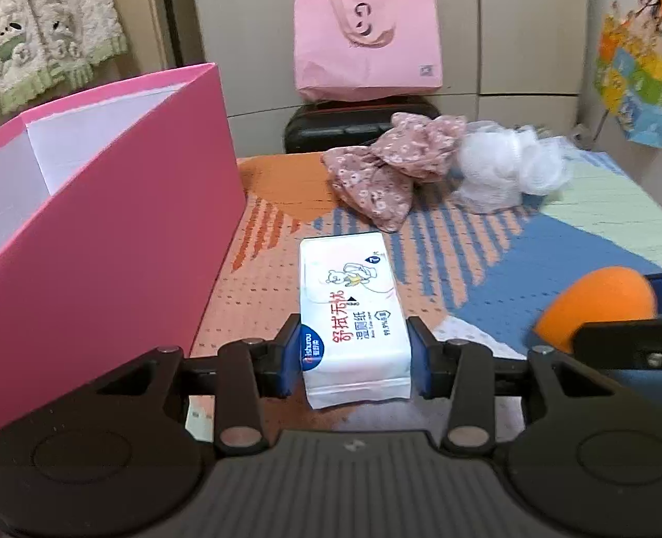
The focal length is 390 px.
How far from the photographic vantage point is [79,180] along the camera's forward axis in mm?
101

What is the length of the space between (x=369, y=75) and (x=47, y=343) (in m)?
0.794

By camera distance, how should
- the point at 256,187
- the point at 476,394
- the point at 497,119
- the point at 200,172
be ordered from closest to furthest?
the point at 476,394, the point at 200,172, the point at 256,187, the point at 497,119

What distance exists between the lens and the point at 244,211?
0.282m

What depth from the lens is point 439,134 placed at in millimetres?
219

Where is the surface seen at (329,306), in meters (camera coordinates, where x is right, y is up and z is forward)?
(0.000, -0.015, 0.158)

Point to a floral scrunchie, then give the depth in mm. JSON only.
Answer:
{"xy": [392, 167], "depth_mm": 233}

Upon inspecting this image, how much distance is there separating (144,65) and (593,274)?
1.188m

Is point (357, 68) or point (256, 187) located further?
point (357, 68)

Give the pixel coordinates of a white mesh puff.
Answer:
[509, 162]

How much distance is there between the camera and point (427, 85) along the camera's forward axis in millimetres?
733

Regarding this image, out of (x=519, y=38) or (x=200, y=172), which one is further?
(x=519, y=38)

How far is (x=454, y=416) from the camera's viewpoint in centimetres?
6.6

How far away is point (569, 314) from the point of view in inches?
5.29

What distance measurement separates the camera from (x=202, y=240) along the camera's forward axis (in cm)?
19.9

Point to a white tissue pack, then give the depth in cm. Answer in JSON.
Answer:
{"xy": [350, 313], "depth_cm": 15.5}

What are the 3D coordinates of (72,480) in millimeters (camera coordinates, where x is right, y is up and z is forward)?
(-40, -33, 43)

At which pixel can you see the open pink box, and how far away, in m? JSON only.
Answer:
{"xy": [87, 246], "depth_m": 0.106}

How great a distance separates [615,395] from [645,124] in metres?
0.792

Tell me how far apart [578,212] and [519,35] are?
0.844 m

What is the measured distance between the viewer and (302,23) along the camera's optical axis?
715 millimetres
